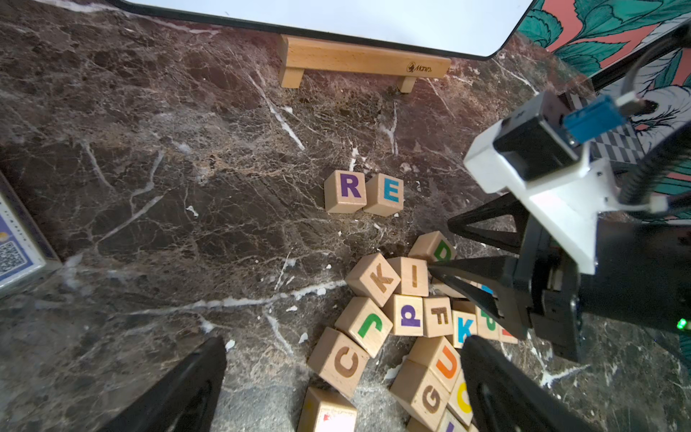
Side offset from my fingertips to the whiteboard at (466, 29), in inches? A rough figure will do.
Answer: 6 inches right
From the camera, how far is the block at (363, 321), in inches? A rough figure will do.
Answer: About 7 inches
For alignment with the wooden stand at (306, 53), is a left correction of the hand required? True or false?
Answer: True
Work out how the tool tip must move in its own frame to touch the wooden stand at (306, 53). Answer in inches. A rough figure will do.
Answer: 1 inch left, 4 inches up, 7 inches forward
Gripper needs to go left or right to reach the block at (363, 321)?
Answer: Right
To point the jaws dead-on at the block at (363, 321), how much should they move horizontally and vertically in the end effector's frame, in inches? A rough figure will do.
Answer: 1 inch right, 3 inches down
